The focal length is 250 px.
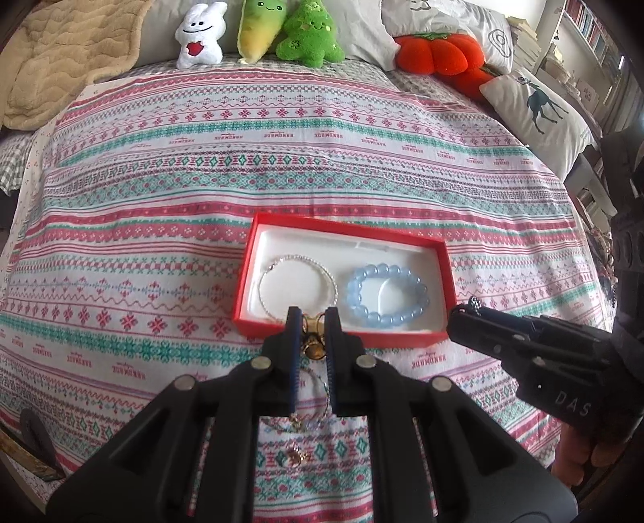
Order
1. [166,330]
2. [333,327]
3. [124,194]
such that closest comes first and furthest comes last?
[333,327]
[166,330]
[124,194]

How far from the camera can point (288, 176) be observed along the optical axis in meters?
0.269

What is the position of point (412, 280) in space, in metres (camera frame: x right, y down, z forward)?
(0.089, 0.023, 0.204)

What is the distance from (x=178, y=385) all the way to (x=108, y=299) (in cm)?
17.5

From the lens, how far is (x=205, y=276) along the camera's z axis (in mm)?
206

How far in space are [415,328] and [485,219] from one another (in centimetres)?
24.6

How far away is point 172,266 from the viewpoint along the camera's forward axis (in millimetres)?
201

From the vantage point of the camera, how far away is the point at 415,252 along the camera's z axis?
216 millimetres

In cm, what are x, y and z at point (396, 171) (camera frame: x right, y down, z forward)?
(12.0, -11.7, 32.3)

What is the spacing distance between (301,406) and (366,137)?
13.91 inches

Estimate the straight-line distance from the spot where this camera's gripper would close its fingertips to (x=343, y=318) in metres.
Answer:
0.058

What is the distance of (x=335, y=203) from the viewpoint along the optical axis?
267 millimetres

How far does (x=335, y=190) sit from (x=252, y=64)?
0.414 meters

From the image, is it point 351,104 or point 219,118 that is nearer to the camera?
point 219,118

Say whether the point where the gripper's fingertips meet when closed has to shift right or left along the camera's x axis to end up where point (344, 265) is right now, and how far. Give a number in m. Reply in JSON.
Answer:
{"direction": "right", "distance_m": 0.027}

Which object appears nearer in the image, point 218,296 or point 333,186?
point 218,296

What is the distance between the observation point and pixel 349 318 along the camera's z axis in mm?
182

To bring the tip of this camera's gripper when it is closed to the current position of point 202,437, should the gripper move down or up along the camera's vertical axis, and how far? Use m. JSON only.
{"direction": "down", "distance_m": 0.023}

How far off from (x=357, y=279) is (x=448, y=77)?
0.804m

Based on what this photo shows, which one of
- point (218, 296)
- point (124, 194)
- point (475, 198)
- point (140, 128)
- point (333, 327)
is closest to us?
point (333, 327)

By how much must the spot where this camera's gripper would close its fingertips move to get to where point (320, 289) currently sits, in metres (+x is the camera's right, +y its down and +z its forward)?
(0.007, -0.007, 0.062)

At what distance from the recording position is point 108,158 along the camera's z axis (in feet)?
0.823

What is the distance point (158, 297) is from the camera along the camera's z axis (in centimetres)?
18.5

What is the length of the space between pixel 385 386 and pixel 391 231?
16.2 cm

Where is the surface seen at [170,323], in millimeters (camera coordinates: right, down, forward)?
(-119, 59, 179)

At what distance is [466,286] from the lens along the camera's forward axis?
251 millimetres

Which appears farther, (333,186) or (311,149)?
(311,149)
